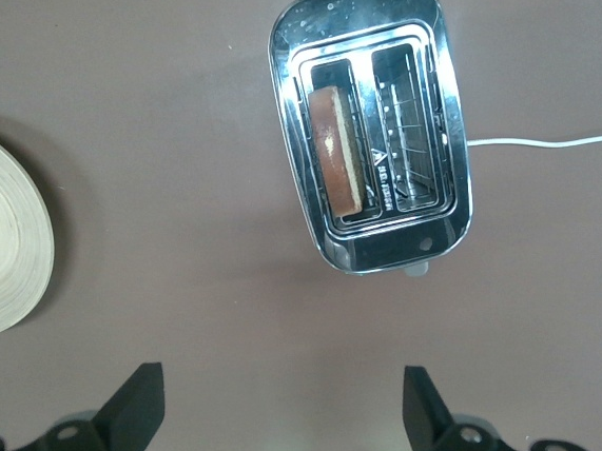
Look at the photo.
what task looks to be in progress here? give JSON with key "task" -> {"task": "putting bread into or taking it out of a toaster"}
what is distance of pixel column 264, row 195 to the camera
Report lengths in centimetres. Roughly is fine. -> 55 cm
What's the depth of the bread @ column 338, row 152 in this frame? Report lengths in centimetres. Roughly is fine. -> 30 cm
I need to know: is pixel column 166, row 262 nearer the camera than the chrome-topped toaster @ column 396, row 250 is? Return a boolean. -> False
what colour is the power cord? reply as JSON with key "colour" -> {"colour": "white"}
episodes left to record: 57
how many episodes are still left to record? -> 57 episodes
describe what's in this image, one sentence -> A top-down view of a shiny two-slot toaster with a slice of bread in its left slot, on a plain surface with part of a pale round object at the left edge and two dark gripper fingers at the bottom.
